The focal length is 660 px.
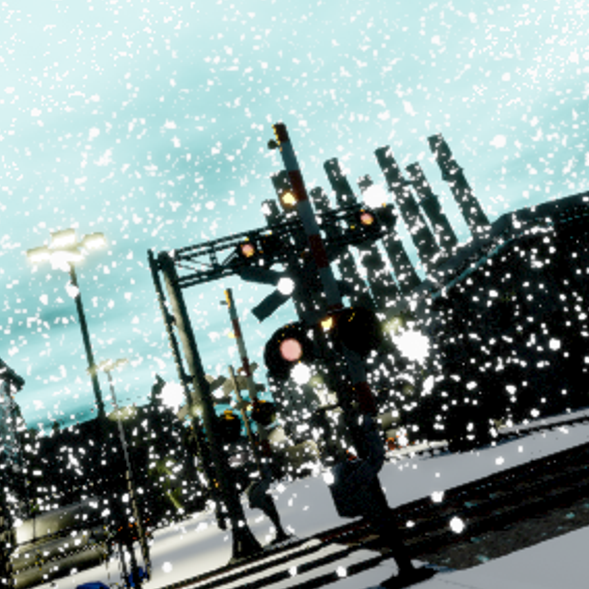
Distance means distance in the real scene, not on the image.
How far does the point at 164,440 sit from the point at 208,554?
5688 cm

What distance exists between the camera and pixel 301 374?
3429 millimetres

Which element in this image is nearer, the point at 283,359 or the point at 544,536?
the point at 283,359

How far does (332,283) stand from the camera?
11699 mm

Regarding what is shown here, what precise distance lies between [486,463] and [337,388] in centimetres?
1966

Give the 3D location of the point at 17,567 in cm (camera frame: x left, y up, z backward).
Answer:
(1614, -1513, -4001)

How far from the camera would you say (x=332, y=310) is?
11576mm

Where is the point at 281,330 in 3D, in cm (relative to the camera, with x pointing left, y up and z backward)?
(30, -49, -1106)

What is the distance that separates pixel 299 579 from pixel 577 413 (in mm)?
27014

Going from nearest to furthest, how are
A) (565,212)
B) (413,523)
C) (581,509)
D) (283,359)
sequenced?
1. (283,359)
2. (581,509)
3. (413,523)
4. (565,212)

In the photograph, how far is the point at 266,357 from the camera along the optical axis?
1140 cm

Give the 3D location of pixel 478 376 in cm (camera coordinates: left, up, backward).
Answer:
(-900, -369, -3755)

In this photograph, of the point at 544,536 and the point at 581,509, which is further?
the point at 581,509

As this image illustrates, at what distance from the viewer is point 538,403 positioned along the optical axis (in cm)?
4617

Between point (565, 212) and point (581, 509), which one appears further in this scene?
point (565, 212)

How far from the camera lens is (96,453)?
247 ft

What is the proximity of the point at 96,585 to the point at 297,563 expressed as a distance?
850 cm

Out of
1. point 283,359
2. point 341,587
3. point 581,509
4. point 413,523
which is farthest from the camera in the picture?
point 413,523

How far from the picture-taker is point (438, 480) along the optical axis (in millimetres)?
28525

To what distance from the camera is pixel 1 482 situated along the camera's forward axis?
47660 mm

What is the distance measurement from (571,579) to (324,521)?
17.7 meters

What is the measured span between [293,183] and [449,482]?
57.0 feet
